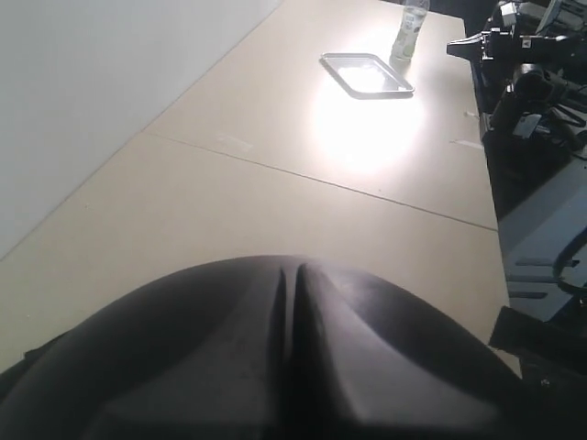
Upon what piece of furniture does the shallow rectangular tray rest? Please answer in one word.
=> Table
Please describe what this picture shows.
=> The picture shows a pale tabletop with a bright reflection, a shallow rectangular tray and a clear bottle toward its far end, a large dark rounded object in the foreground, and dark mechanical equipment at the right.
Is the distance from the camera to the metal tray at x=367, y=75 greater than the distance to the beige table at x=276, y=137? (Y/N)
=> Y
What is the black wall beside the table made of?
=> The wall is white, not black.
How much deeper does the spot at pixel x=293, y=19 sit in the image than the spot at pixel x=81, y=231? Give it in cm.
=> Around 76.3 centimetres, I think.
